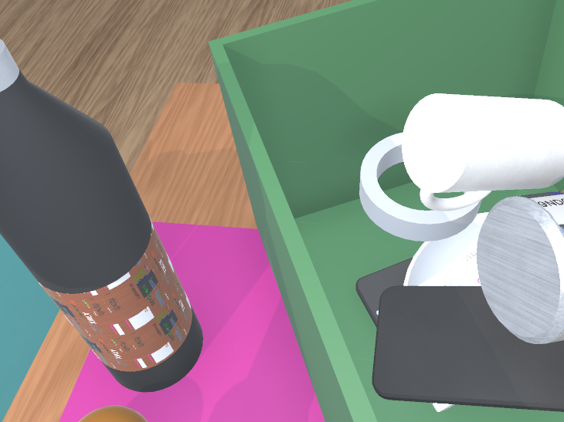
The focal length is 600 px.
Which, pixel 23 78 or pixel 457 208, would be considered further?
pixel 457 208

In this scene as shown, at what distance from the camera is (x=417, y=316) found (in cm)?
38.3

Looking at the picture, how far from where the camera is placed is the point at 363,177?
501 mm

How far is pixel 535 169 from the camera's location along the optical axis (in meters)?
0.406

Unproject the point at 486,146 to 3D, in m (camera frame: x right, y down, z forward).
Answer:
(0.128, -0.040, 0.377)

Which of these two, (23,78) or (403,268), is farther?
(403,268)

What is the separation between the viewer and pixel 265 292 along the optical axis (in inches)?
21.96

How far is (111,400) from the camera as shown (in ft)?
1.662

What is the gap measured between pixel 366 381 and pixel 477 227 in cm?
15.9

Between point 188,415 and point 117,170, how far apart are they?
231 millimetres

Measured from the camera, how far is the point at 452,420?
0.457 metres

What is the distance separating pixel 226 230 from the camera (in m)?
0.613

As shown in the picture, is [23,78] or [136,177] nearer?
[23,78]

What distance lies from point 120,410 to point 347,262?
0.795 ft

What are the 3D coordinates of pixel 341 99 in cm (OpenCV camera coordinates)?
(5.2, -9.6, 51.5)

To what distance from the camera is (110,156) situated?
35.6cm

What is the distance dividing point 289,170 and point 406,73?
136 mm

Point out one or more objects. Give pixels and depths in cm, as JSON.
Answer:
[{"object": "mug", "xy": [485, 146], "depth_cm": 37.6}, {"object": "bottle", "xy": [77, 222], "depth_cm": 34.7}]
